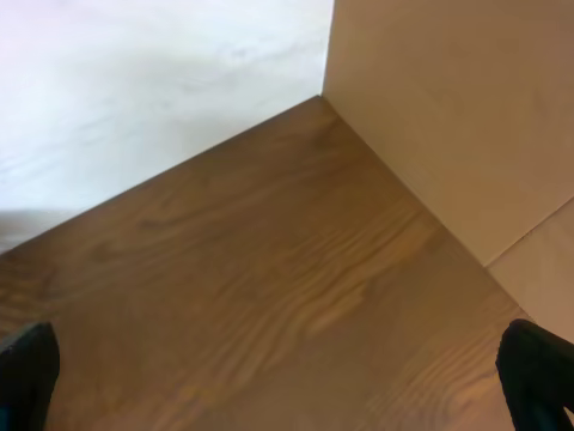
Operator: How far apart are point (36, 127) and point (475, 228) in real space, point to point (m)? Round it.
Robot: 0.59 m
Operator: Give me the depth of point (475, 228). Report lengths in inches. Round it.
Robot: 22 in
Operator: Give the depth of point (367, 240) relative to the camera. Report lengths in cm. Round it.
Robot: 60 cm
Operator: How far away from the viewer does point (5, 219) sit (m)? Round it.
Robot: 0.54 m
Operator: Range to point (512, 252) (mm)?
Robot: 514 mm
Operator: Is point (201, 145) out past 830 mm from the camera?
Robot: no
